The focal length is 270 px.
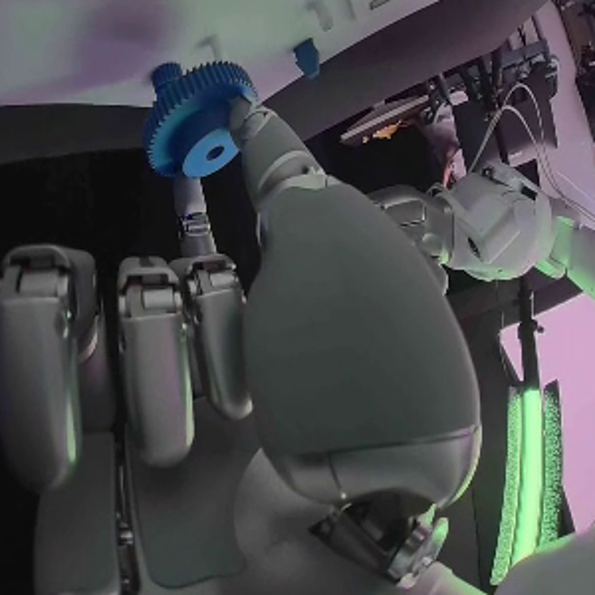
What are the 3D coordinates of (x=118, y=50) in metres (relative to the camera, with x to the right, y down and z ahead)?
(-0.097, -0.105, 0.096)

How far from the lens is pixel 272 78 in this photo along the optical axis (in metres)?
0.231

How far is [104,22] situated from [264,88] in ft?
0.645

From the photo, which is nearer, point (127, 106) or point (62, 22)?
point (62, 22)

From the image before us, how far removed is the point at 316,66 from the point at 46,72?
200 millimetres

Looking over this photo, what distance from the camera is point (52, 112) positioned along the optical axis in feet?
0.356

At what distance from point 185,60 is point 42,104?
10.0cm

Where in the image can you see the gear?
[197,118]

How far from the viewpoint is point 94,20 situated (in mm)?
69

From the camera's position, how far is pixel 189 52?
0.436 feet

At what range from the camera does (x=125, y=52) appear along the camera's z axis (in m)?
0.101

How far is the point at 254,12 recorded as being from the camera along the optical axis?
125 mm

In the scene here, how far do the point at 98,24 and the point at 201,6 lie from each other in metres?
0.056

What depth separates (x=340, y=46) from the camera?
0.218 meters

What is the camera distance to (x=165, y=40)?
0.111 meters

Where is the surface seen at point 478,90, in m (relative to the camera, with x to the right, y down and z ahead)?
(0.572, -0.460, 0.611)
